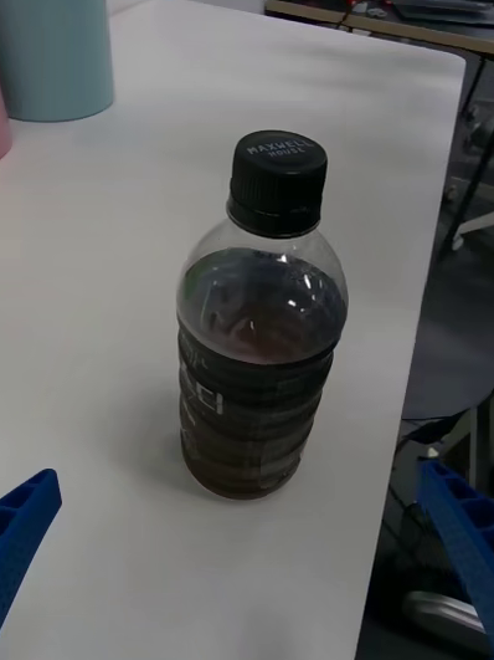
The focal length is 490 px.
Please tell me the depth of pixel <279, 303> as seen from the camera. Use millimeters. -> 170 millimeters
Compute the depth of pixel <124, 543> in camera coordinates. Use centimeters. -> 24.1 centimeters
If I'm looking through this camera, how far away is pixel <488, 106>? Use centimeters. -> 260.8 centimeters
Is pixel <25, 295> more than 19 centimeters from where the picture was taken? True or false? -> true
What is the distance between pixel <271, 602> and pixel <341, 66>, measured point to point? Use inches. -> 30.7 inches
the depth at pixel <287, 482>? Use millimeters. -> 271 millimeters
